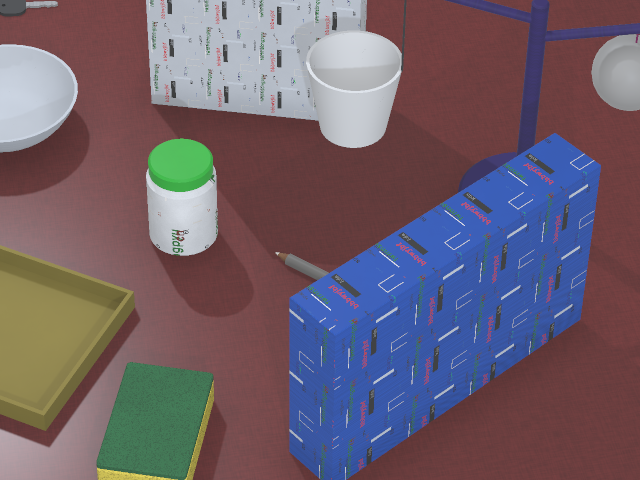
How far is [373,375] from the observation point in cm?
176.8

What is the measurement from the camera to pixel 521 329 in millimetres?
1897

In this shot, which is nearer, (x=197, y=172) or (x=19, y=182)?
(x=197, y=172)

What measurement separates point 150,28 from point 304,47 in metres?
0.146

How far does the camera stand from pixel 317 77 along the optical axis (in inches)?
78.93

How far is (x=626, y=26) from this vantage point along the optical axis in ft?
6.269

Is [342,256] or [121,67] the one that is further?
[121,67]

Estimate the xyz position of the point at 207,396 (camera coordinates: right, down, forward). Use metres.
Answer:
(-0.093, 0.130, 1.853)

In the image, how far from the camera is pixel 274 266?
2007 millimetres

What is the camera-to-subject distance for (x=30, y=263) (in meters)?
1.986

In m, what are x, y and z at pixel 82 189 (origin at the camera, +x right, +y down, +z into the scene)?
(-0.220, -0.047, 2.075)

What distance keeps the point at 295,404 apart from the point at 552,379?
0.807 ft

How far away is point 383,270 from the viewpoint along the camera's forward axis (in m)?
1.744

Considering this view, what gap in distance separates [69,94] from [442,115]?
1.173ft

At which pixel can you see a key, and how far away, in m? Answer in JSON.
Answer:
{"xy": [22, 6], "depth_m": 2.261}

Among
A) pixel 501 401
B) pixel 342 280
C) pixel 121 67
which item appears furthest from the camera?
pixel 121 67

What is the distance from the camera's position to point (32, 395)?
1.890 metres

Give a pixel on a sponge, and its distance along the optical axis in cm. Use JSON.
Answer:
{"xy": [156, 424], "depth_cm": 183.0}

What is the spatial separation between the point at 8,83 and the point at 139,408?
1.503 feet
